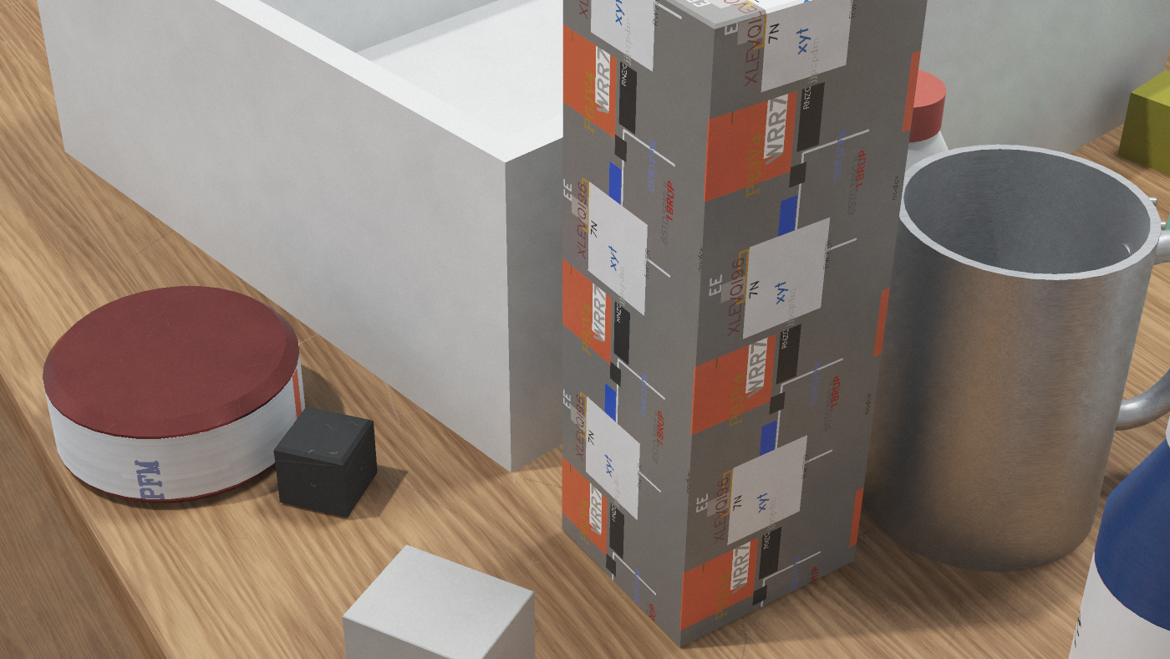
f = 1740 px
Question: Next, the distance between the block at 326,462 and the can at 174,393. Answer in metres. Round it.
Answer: About 0.06 meters.

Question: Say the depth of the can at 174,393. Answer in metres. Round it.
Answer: About 0.57 meters.

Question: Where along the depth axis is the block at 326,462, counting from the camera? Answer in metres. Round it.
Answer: About 0.56 meters.

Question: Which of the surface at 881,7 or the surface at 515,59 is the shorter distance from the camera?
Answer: The surface at 881,7.

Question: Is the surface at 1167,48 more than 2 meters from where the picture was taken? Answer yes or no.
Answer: No.

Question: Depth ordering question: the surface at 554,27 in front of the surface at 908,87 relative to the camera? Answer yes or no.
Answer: No.

